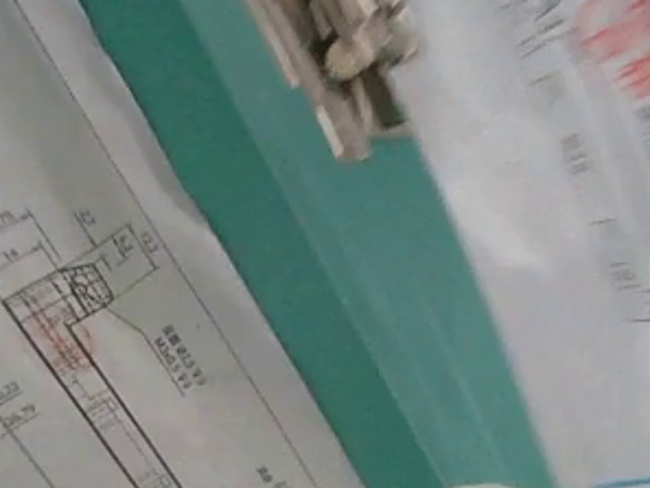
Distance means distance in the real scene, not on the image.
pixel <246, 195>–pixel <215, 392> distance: 5 cm
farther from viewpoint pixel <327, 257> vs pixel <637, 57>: pixel <327, 257>
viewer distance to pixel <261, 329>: 21 cm
